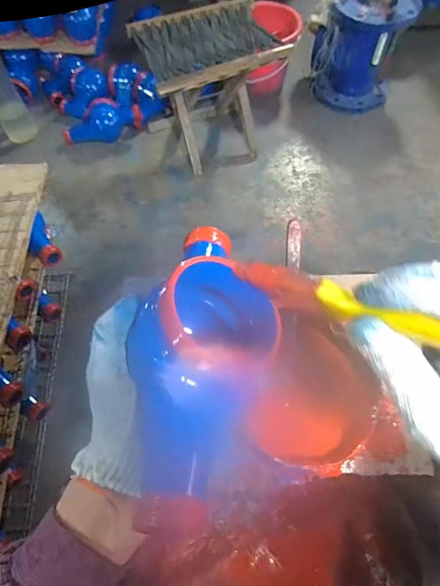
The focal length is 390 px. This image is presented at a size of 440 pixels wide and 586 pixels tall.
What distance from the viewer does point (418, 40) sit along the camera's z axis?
1.10 m

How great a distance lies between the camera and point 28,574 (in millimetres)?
225

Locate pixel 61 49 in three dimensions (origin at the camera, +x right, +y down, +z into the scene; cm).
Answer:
(-45.3, -69.4, 110.9)

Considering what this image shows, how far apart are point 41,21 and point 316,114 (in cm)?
79.3

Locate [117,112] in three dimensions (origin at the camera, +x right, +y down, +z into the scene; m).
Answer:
(-0.269, -0.476, 1.024)

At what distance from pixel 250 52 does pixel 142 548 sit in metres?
0.94

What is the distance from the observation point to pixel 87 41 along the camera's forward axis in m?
1.11

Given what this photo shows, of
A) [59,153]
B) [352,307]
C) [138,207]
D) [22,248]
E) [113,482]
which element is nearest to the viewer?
[352,307]

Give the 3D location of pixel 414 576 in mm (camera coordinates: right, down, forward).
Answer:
(290, 421, 584)

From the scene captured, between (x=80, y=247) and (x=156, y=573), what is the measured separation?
64.5 cm

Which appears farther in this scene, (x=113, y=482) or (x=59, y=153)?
(x=59, y=153)

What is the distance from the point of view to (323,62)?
1063mm

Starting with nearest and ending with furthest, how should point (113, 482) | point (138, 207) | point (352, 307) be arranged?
point (352, 307) < point (113, 482) < point (138, 207)

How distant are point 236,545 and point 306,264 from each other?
0.55 metres

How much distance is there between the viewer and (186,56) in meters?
0.82

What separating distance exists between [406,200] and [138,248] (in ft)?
2.13

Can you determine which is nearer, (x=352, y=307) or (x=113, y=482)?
(x=352, y=307)

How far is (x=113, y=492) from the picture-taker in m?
0.24

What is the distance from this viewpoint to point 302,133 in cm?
107.3

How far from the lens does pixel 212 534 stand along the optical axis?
2.020ft

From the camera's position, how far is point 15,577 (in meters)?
0.23

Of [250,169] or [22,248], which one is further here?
[250,169]
